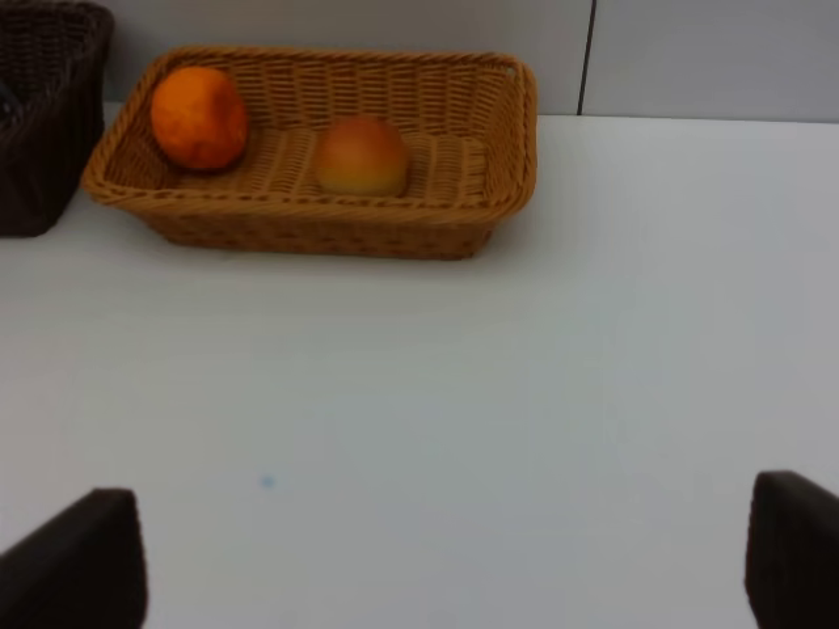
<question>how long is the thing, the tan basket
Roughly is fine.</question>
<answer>Around 293 mm</answer>
